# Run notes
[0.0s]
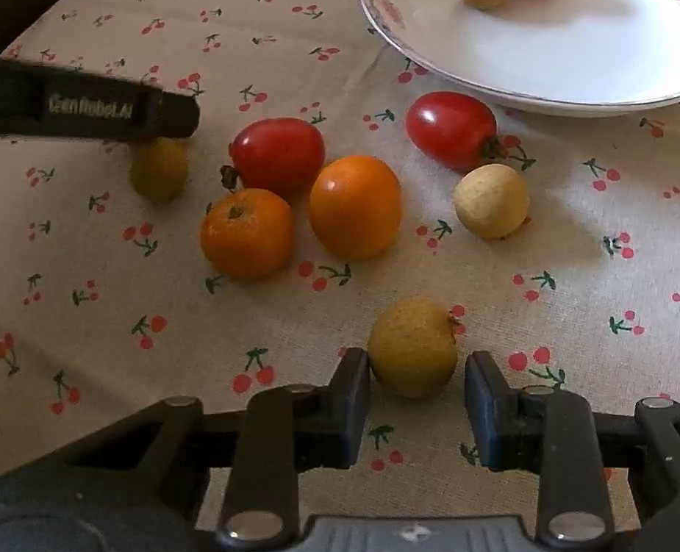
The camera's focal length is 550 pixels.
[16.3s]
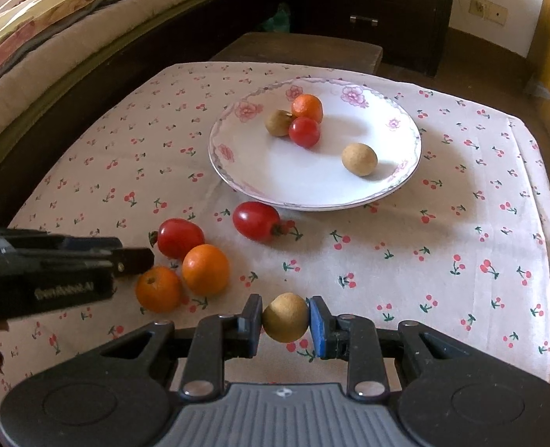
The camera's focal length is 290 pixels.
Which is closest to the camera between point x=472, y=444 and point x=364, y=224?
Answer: I'd say point x=472, y=444.
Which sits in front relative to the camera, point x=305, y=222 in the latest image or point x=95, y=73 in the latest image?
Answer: Point x=305, y=222 in the latest image, I think.
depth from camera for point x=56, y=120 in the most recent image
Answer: Looks like 311 mm.
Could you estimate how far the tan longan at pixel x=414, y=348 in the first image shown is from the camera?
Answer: 157 mm.
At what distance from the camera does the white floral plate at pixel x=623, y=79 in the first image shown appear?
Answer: The camera is 212 mm from the white floral plate at pixel x=623, y=79 in the first image shown.
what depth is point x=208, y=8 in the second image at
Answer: Approximately 518 mm.
